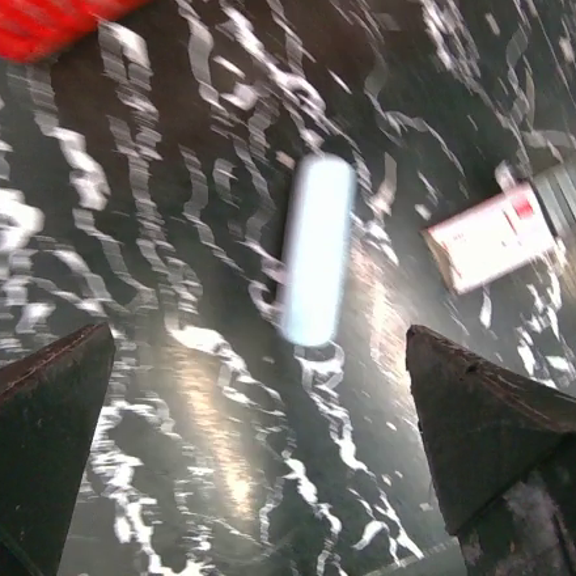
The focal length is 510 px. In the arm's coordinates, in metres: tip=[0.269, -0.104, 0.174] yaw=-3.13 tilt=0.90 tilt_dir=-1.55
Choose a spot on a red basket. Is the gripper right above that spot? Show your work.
Red basket: at (20, 0)
Spot straight below the gripper: (261, 308)
Gap right in the image ~ -0.121 m
Gap up in the image ~ 0.155 m
Image right, in the arm's axes = (cos(yaw), sin(yaw)) = (cos(-3.13), sin(-3.13)) = (-1.000, -0.012)
Image up, in the arm's axes = (-sin(yaw), cos(yaw)) = (0.012, -1.000)
Move = gap right * image right + gap up * image up = -0.121 * (-1.000, -0.012) + 0.155 * (0.012, -1.000) = (0.123, -0.154) m
Goal = tip + move = (0.269, -0.104) + (0.123, -0.154) = (0.392, -0.258) m
Length of the move = sqrt(0.123**2 + (-0.154)**2) = 0.197 m
Lined up (within 0.02 m)? 0.197 >= 0.02, so no
